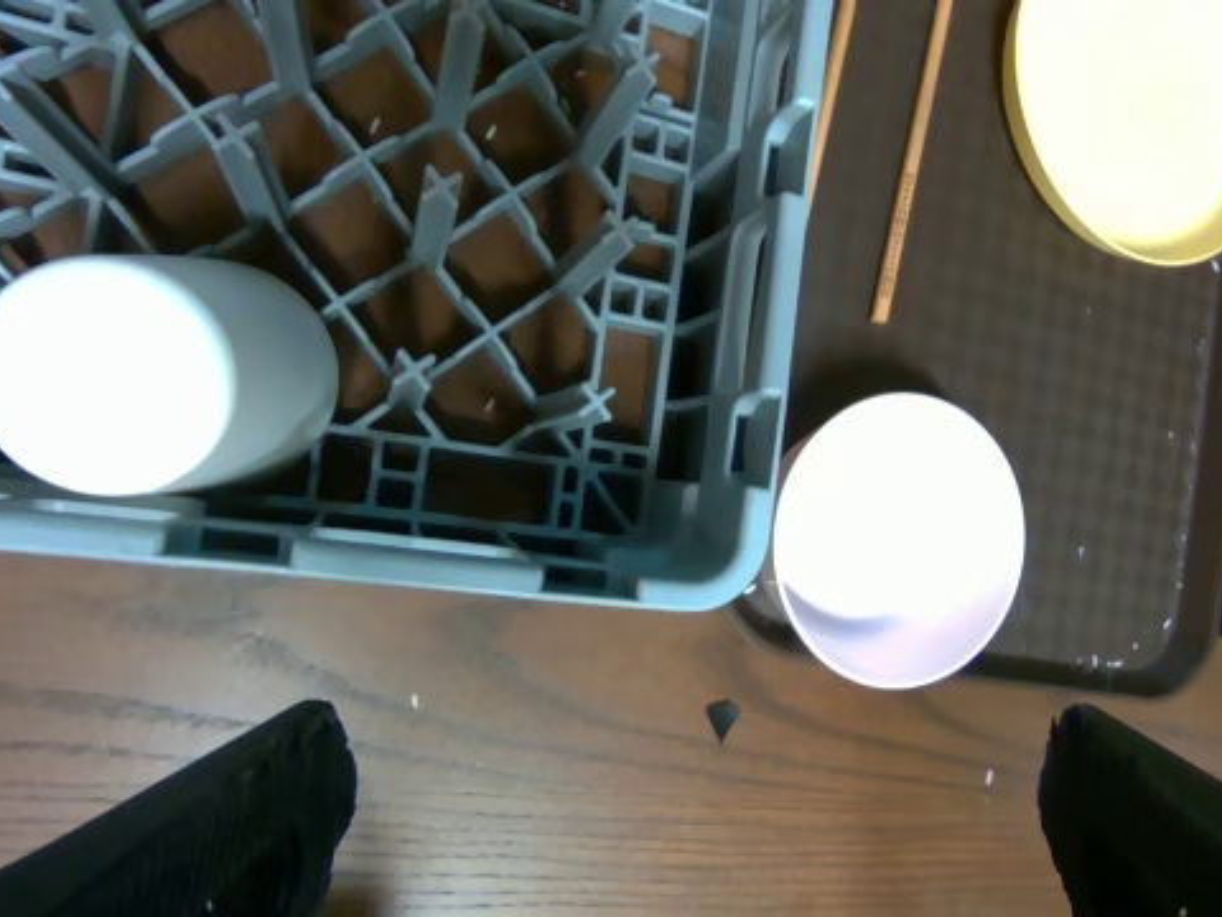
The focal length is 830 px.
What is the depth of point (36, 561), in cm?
27.4
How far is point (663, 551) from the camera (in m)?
0.290
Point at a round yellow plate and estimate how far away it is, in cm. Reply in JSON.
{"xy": [1141, 90], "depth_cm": 44.1}
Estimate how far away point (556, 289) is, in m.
0.318
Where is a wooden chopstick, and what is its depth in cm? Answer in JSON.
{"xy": [920, 138], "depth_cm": 39.1}
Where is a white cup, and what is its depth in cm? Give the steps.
Pixel: (151, 357)
Edge pixels: (152, 255), (152, 492)
Size in pixels = 492 − 255 = 237 px
True size ≈ 5.7 cm
Depth = focal length × true size ÷ size in pixels = 830 × 5.7 ÷ 237 = 20.0 cm
